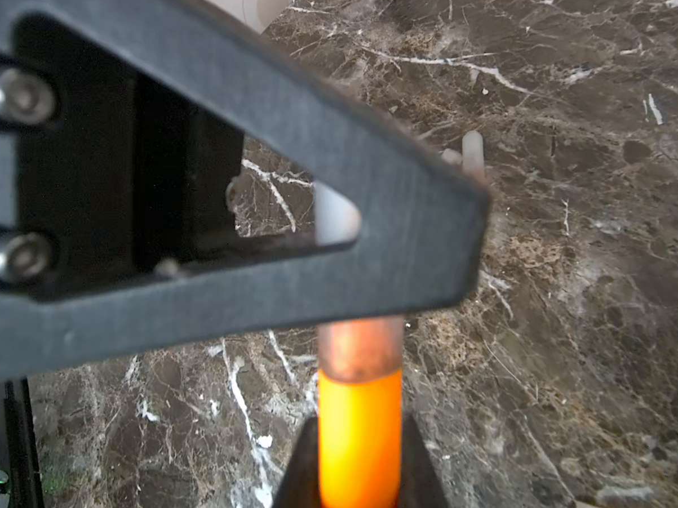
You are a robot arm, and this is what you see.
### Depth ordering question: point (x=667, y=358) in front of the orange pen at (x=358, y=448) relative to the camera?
No

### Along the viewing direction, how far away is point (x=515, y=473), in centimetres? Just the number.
20.1

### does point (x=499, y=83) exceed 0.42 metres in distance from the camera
No

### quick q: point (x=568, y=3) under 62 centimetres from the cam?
Yes

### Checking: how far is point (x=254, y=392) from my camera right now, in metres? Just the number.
0.291

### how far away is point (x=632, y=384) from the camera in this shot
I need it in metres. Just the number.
0.192

